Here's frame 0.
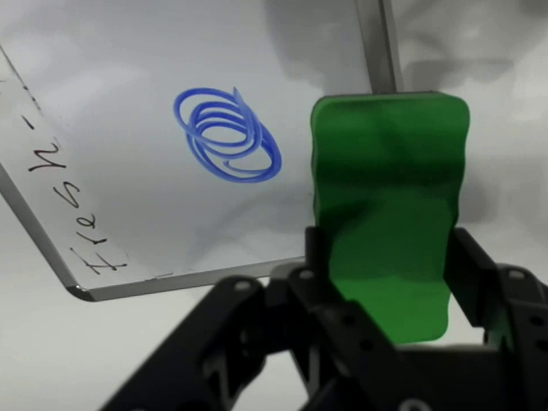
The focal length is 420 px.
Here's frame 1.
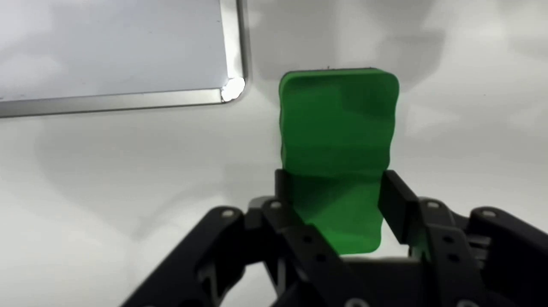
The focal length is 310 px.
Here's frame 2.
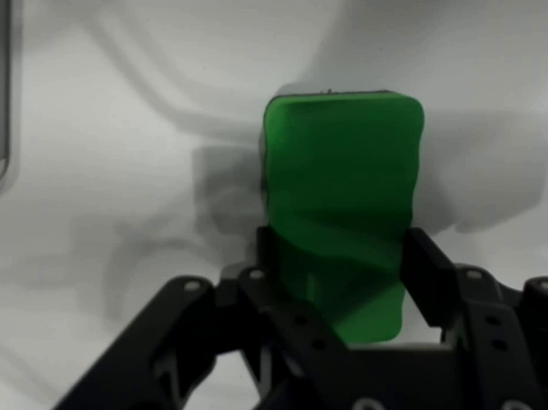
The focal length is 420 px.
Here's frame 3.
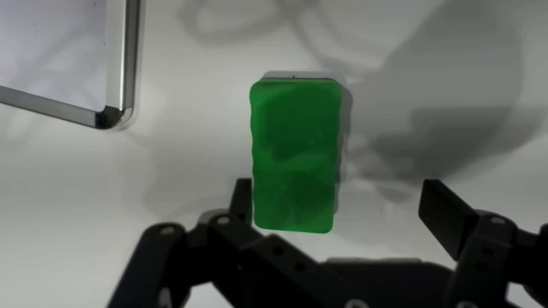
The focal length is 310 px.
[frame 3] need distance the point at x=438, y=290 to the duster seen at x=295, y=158 12.5 cm.
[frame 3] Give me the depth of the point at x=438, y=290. 8.4 cm.
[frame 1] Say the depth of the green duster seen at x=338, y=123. 15.4 cm.
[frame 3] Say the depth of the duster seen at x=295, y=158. 20.1 cm.
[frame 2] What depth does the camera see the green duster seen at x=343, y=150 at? 14.8 cm.
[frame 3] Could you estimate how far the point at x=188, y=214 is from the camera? 24.7 cm.
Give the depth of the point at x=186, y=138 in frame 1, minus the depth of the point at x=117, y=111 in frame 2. 11.1 cm.
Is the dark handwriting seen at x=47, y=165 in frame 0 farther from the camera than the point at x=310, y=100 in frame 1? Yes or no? Yes.
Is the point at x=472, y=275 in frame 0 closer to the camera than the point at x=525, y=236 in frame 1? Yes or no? No.
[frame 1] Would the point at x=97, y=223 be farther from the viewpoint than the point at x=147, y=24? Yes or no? Yes.
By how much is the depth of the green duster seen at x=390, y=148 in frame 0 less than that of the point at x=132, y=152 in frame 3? 8.9 cm.
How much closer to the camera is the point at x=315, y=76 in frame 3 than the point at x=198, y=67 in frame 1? 4.1 cm.
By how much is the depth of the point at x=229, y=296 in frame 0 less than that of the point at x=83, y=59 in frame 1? 12.1 cm.
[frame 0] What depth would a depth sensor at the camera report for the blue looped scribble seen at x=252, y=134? 26.6 cm.
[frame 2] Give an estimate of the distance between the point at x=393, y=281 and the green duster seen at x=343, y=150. 5.9 cm.
